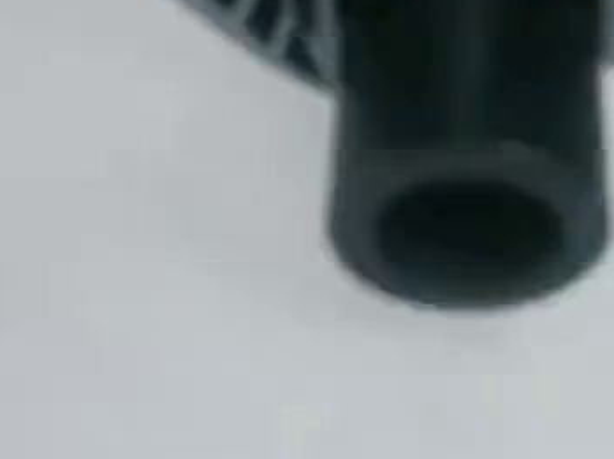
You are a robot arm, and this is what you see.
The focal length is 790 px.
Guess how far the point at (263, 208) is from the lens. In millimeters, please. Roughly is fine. 226 mm
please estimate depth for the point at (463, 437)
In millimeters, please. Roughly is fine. 247 mm
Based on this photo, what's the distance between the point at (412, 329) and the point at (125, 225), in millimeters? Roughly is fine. 87 mm
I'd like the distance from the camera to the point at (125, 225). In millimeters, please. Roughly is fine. 231 mm
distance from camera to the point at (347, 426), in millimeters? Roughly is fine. 249 mm
